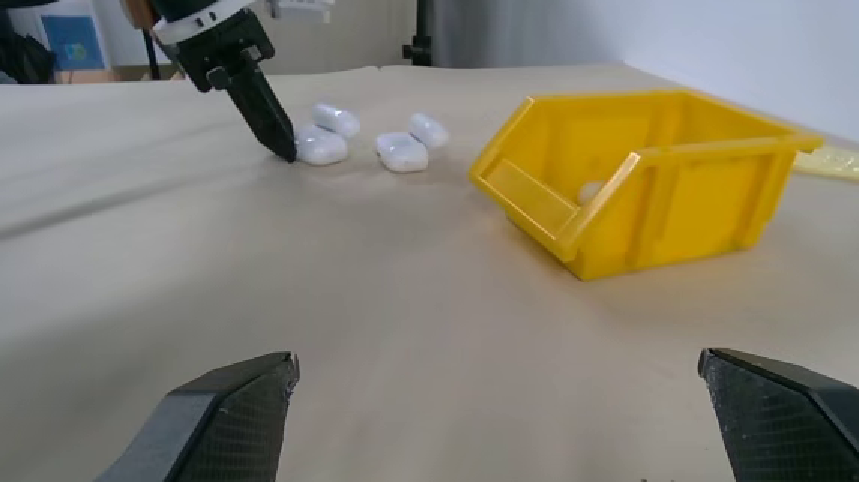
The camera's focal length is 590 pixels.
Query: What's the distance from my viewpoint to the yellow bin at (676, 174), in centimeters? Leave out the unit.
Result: 33.4
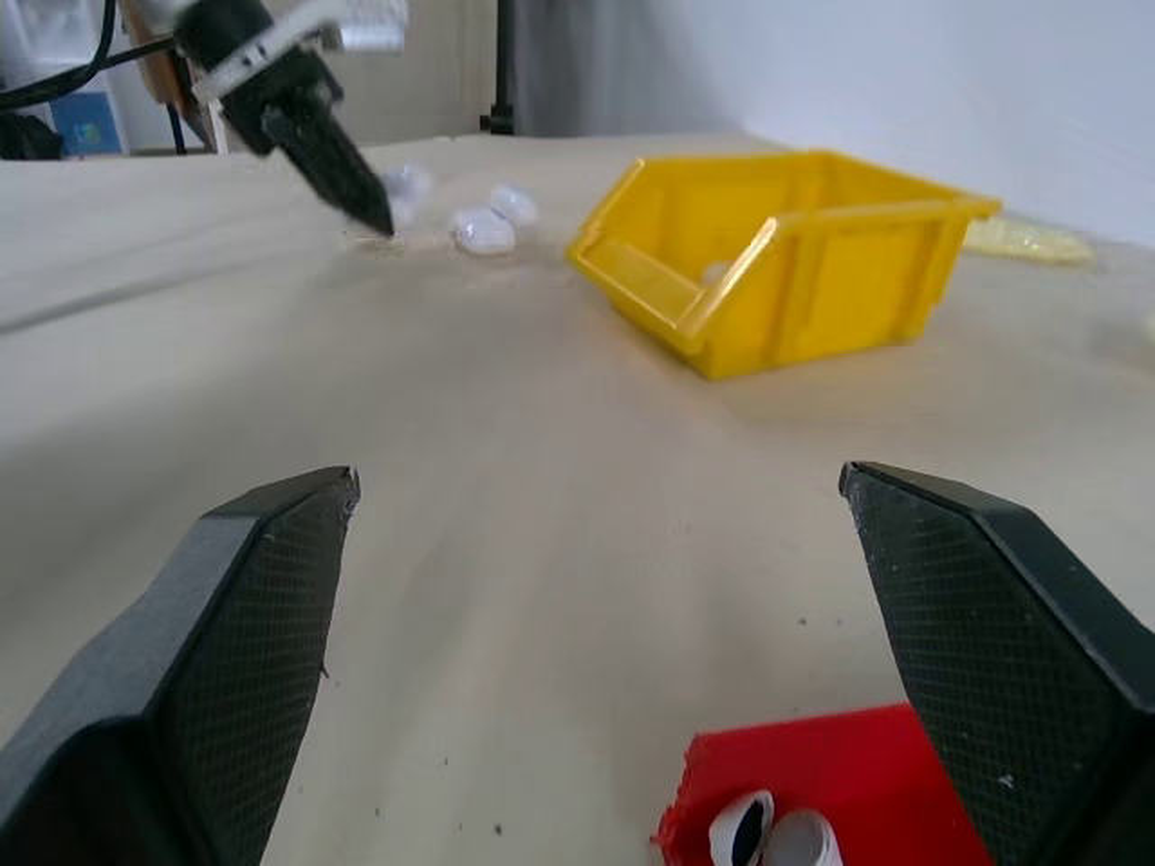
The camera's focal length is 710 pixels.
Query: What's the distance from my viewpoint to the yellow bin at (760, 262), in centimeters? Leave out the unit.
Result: 31.2
